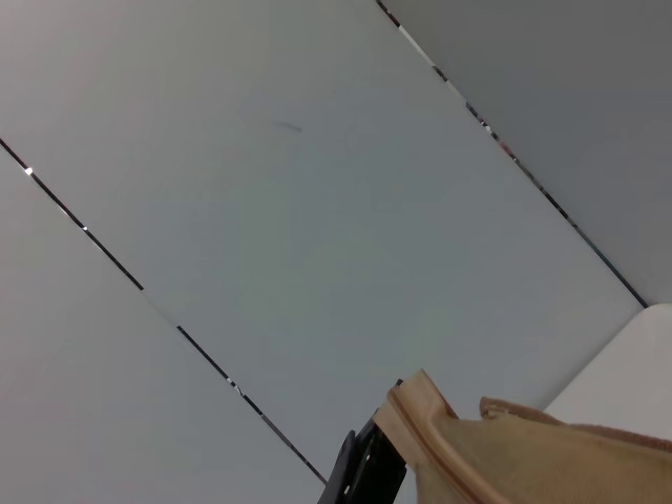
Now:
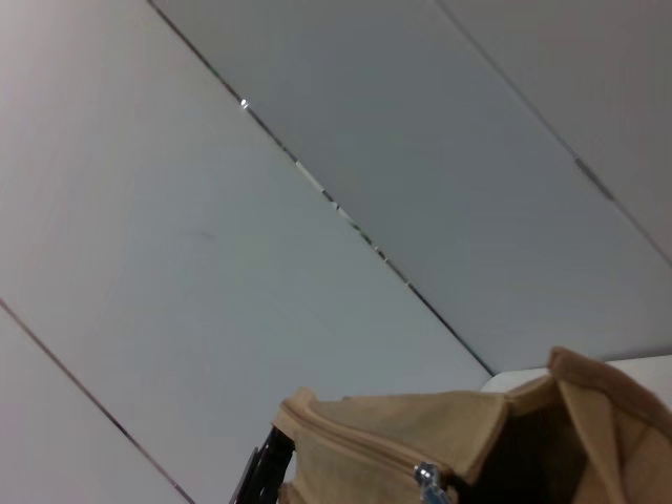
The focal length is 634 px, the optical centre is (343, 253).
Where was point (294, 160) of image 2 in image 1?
[397, 24]
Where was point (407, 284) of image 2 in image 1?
[540, 189]
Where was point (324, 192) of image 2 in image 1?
[436, 68]
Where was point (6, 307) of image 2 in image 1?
[64, 209]
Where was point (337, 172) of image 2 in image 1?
[458, 42]
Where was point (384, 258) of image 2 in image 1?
[512, 156]
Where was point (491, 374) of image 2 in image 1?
[644, 305]
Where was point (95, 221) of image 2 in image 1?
[159, 107]
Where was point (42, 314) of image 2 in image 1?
[104, 218]
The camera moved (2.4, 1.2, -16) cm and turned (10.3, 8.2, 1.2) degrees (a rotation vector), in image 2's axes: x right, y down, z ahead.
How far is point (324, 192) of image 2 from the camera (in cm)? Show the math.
In image 1: (436, 68)
Lens distortion: small
Corrected for the turn = (436, 68) rotated by (-10.3, -8.2, -1.2) degrees = (340, 187)
Parallax in x = 340 - 324 = 16 px
Pixels from centre = 340 - 343 = -3 px
Depth = (focal length × move right - pixels from centre × move ahead) / parallax = (634 × 2.4 - (-3) × (-16)) / 16 = (1521.6 - 48) / 16 = 1473.6 / 16 = 92.1 cm
